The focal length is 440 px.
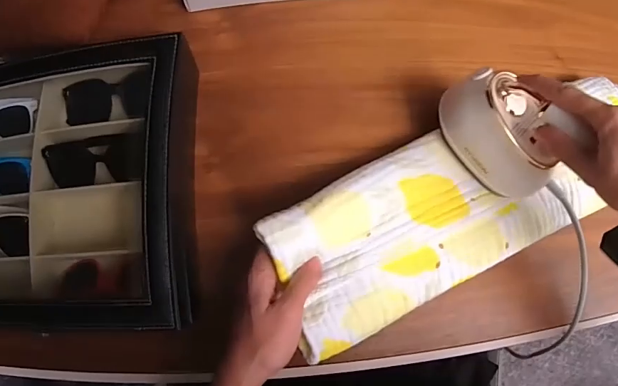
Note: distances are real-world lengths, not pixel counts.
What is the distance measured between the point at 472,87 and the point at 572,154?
0.11 meters

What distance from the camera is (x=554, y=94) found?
0.952 ft

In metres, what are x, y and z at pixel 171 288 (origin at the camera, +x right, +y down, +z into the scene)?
(-0.112, 0.072, 0.331)

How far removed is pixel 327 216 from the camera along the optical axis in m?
0.37

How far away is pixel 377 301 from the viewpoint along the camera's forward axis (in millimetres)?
379

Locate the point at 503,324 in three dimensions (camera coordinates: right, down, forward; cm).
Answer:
(19.8, 13.9, 41.1)

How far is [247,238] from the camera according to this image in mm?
422

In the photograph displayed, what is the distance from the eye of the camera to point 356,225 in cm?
38.3

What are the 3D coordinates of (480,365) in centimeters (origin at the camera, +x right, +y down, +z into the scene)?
(21.2, 22.7, 50.6)

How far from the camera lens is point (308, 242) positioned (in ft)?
1.20

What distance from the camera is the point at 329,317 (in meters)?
0.36

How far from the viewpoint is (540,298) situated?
41.4cm

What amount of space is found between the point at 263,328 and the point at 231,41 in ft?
0.96

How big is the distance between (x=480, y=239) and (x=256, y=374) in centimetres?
24.2

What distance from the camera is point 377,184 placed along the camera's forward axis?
1.262ft
